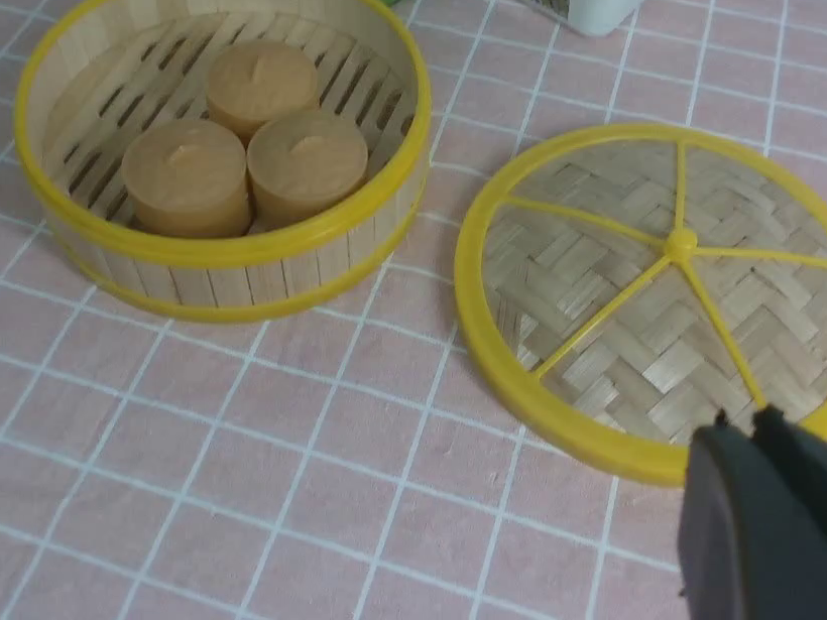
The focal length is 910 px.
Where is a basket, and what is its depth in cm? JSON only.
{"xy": [116, 67], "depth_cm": 55.4}
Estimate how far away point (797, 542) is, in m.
0.09
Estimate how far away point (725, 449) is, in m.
0.10
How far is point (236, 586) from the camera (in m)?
0.41
